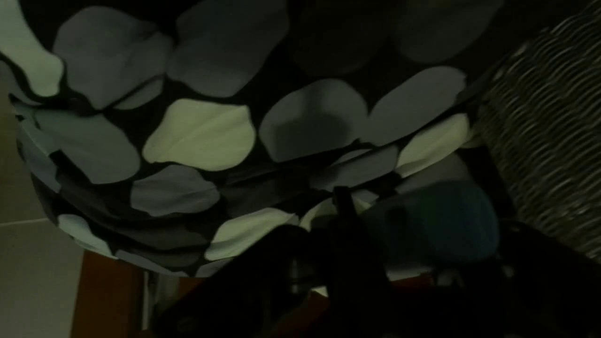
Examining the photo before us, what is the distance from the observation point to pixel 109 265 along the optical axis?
0.517 m

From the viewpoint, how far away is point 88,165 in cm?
30.5

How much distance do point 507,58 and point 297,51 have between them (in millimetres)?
196

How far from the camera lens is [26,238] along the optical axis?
1213 mm

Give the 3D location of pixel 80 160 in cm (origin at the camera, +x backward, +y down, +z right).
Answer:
(-30.4, -0.9, -19.6)

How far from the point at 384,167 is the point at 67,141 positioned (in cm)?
29.4

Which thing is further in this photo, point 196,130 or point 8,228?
point 8,228

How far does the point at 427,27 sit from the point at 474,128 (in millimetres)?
161

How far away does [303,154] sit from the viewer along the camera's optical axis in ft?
1.062

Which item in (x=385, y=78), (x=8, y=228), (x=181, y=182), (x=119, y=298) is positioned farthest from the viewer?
(x=8, y=228)

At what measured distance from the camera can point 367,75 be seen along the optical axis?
26.8 centimetres

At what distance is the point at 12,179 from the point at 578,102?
1511 mm

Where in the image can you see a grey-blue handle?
(441, 220)

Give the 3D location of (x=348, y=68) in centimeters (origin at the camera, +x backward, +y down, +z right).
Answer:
(-25.9, -7.7, 3.4)

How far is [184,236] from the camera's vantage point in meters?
0.401

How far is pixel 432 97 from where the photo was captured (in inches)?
12.05

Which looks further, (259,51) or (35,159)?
(35,159)

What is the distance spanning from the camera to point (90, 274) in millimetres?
515
